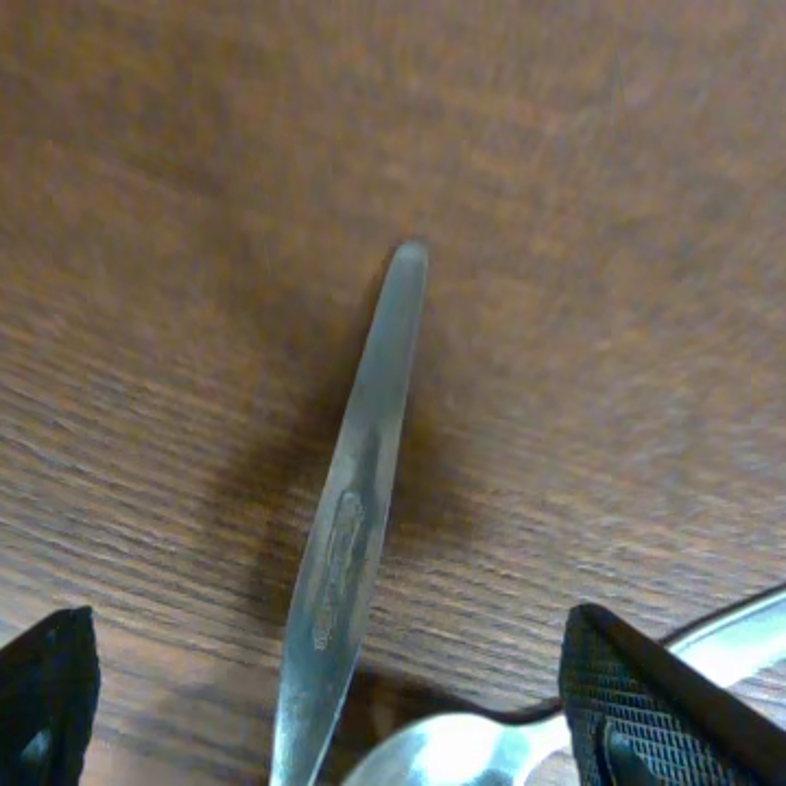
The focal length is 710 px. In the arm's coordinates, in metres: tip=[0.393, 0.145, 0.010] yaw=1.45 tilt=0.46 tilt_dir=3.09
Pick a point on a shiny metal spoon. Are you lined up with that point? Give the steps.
Shiny metal spoon: pixel (450, 752)
Spot straight below the gripper: (331, 601)
Gap right in the picture ~ 0.020 m
Gap up in the picture ~ -0.024 m
Picture right, in the arm's axes = (cos(yaw), sin(yaw)) = (cos(1.45), sin(1.45)) = (0.121, 0.993)
Picture up, in the arm's axes = (-sin(yaw), cos(yaw)) = (-0.993, 0.121)
Move = gap right * picture right + gap up * picture up = 0.020 * (0.121, 0.993) + (-0.024) * (-0.993, 0.121) = (0.026, 0.017) m
Target = tip + move = (0.393, 0.145) + (0.026, 0.017) = (0.419, 0.162) m
Length of the move = sqrt(0.026**2 + 0.017**2) = 0.031 m
Lined up (within 0.02 m)? 0.031 >= 0.02, so no
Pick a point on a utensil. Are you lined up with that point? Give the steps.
Utensil: pixel (328, 610)
Spot straight below the gripper: (331, 601)
Gap right in the picture ~ -0.001 m
Gap up in the picture ~ -0.002 m
Picture right, in the arm's axes = (cos(yaw), sin(yaw)) = (cos(1.45), sin(1.45)) = (0.121, 0.993)
Picture up, in the arm's axes = (-sin(yaw), cos(yaw)) = (-0.993, 0.121)
Move = gap right * picture right + gap up * picture up = -0.001 * (0.121, 0.993) + (-0.002) * (-0.993, 0.121) = (0.002, -0.001) m
Target = tip + move = (0.393, 0.145) + (0.002, -0.001) = (0.395, 0.144) m
Length of the move = sqrt(0.002**2 + (-0.001)**2) = 0.002 m
Lined up (within 0.02 m)? 0.002 < 0.02, so yes
